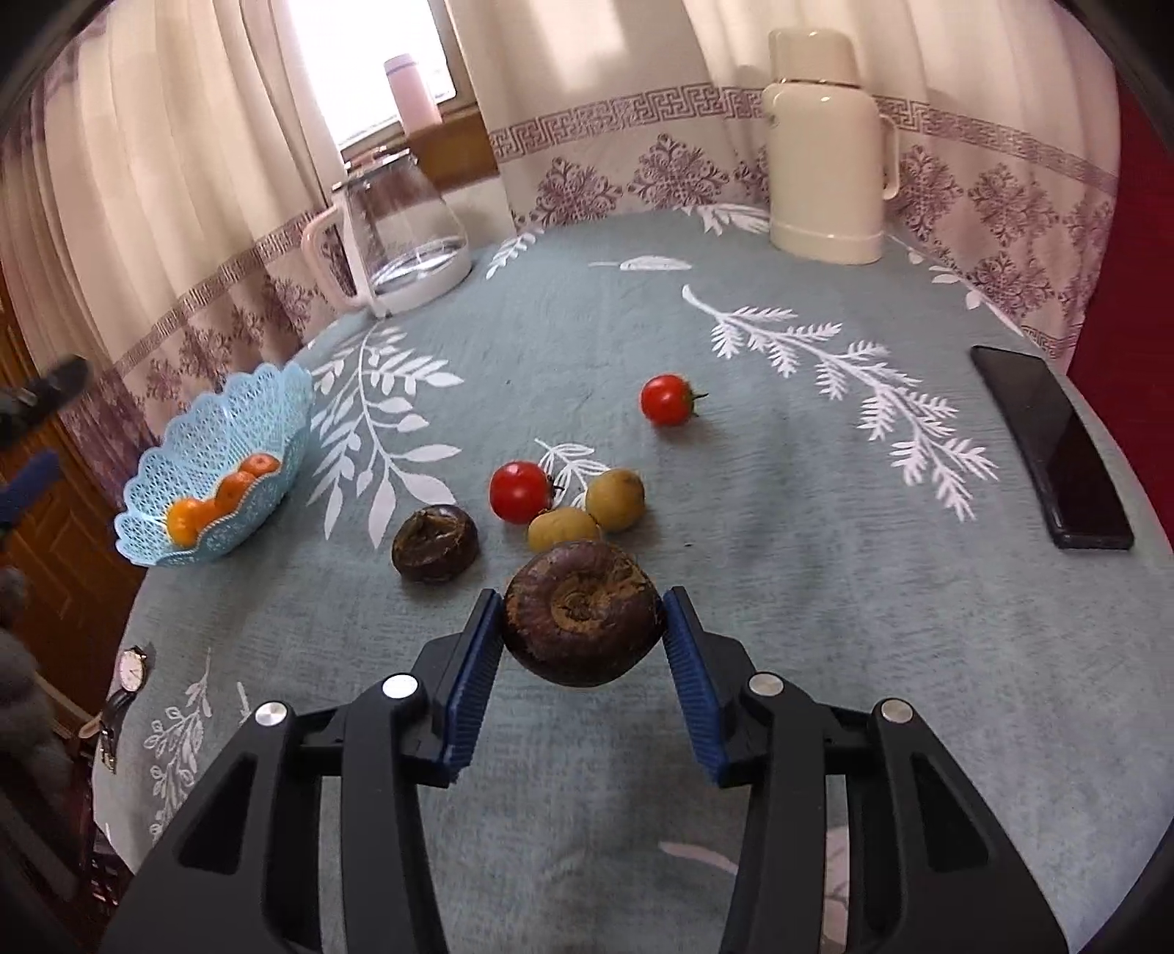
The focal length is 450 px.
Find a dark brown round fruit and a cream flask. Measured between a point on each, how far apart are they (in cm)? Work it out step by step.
Dark brown round fruit: pixel (584, 613), depth ~ 10.5 cm
Cream flask: pixel (822, 147), depth ~ 27.6 cm
Offset in the image plane ~ 39.3 cm
Depth offset = 27.6 - 10.5 = 17.1 cm
Distance = sqrt(offset in the image plane**2 + depth offset**2) = sqrt(39.3**2 + 17.1**2) = 42.9 cm
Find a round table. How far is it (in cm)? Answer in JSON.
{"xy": [771, 514], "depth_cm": 18.4}
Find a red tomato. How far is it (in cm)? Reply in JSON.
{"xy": [519, 490], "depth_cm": 20.3}
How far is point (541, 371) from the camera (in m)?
0.305
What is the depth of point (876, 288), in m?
0.297
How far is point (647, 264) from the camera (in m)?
0.395
